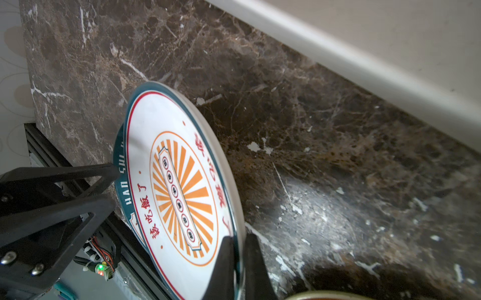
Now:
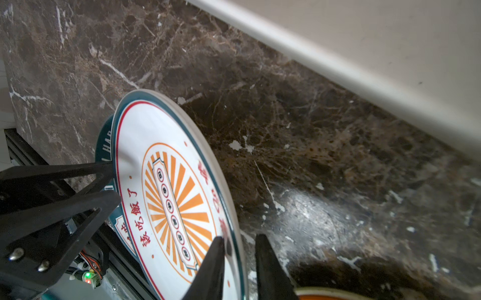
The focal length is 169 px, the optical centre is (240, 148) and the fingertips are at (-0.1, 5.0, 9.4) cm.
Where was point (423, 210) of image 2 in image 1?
[449, 219]
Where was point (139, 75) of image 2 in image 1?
[159, 75]
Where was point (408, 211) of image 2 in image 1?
[433, 219]
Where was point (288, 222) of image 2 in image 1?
[305, 225]
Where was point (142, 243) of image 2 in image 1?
[151, 235]
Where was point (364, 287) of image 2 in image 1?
[383, 294]
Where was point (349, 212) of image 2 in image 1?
[369, 217]
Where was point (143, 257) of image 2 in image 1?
[153, 249]
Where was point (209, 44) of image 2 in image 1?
[231, 46]
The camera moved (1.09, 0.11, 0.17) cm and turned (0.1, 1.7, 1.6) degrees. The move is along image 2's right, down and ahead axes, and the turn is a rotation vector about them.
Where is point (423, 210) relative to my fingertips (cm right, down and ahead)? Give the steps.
Match in image 1: (449, 219)
Lens distortion: small
Corrected for the turn = (449, 219) rotated by (-0.1, -1.7, -1.6) degrees = (439, 211)
Shift in x = 439 − 423 = 16 px
Pixels from centre = 439 − 240 = 199 px
Depth = (focal length × move right − pixels from centre × move ahead) ÷ shift = (169 × 1.09 − 199 × 0.17) ÷ 16 = (184.21 − 33.83) ÷ 16 = 150.38 ÷ 16 = 9.4 cm
Right of the camera ≈ 10.2 cm
Down from the camera ≈ 3.2 cm
From the fingertips = (right, down, depth) − fingertips = (10.2, 3.2, 9.4) − (-0.1, 5.0, 9.4) = (10.3, -1.8, 0.0) cm
Between the fingers? no
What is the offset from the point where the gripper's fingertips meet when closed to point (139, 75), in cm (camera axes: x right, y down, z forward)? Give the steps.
Match in image 1: (159, 75)
Lens distortion: small
Corrected for the turn = (159, 75) rotated by (-0.1, -1.7, -1.6) degrees = (151, 77)
Shift in x = 151 − 139 = 12 px
Pixels from centre = 151 − 240 = -89 px
Depth = (focal length × move right − pixels from centre × move ahead) ÷ shift = (169 × 1.09 − (-89) × 0.17) ÷ 12 = (184.21 − (-15.13)) ÷ 12 = 199.34 ÷ 12 = 16.6 cm
Right of the camera ≈ -10.0 cm
Down from the camera ≈ -6.8 cm
From the fingertips = (right, down, depth) − fingertips = (-10.0, -6.8, 16.6) − (-0.1, 5.0, 9.4) = (-9.9, -11.8, 7.2) cm
Between the fingers? no
